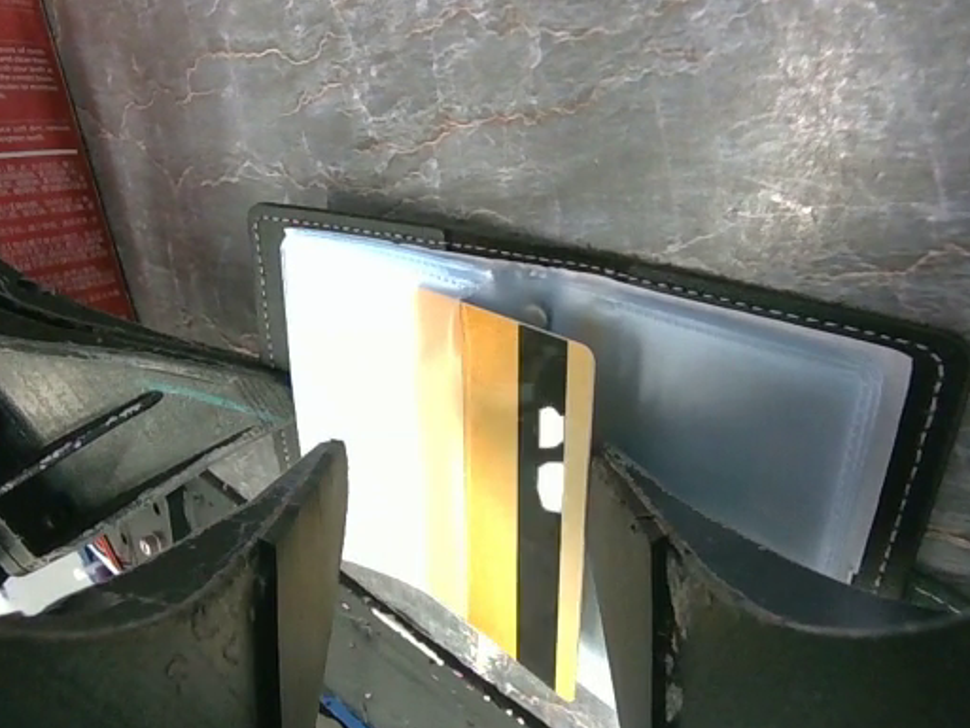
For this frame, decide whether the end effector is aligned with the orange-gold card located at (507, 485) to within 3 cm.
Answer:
Yes
